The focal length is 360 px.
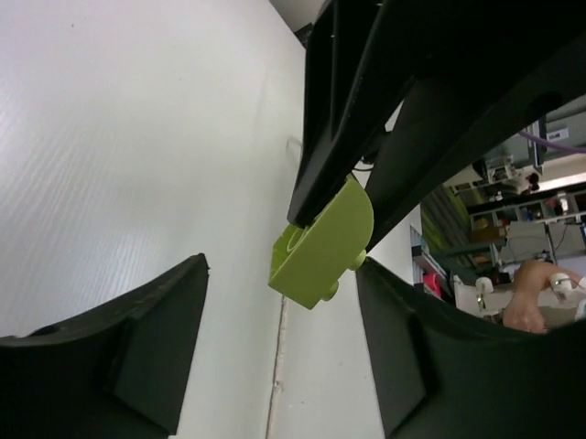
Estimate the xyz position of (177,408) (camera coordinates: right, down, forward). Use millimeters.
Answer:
(-38, 60, 113)

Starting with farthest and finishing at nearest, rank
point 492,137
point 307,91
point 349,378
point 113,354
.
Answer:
point 349,378 > point 307,91 > point 492,137 > point 113,354

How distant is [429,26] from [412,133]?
4.6 centimetres

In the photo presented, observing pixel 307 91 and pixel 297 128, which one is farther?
pixel 297 128

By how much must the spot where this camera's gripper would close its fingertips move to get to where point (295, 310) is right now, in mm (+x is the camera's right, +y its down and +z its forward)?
(5, 106, 345)

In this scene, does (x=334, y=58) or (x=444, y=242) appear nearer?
(x=334, y=58)

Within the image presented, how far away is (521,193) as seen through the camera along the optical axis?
15.365ft

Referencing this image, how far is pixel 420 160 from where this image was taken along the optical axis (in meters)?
0.119

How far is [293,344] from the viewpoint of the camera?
475 mm

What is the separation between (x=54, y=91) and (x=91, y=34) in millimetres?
79

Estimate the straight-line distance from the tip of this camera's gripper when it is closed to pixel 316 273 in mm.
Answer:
29

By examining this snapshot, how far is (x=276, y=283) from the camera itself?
0.126 m

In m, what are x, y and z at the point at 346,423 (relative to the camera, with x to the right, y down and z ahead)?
(0.075, 0.306, 0.534)

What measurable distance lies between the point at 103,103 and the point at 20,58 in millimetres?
66

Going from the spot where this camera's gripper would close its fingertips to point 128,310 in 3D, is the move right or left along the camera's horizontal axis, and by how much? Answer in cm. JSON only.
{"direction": "left", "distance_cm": 3.5}

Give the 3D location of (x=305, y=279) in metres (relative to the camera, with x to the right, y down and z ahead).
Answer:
(0.003, 0.021, 0.124)

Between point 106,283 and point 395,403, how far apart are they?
0.277 metres

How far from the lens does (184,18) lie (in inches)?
17.62

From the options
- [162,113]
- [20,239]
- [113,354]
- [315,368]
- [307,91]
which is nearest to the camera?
[113,354]

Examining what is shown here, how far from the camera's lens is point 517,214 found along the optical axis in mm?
4672

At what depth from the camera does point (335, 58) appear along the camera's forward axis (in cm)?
12.2

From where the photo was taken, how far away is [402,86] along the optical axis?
0.325ft

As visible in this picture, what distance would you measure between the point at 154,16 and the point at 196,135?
14.3 cm

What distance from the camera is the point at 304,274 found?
0.406 feet

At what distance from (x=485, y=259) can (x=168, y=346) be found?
3904 mm

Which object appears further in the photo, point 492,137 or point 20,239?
point 20,239

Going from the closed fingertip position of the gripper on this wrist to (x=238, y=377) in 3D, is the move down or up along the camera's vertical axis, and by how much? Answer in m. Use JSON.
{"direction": "down", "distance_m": 0.154}
